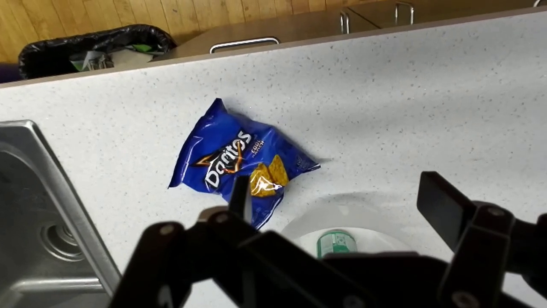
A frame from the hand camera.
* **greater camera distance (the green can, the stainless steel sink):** stainless steel sink
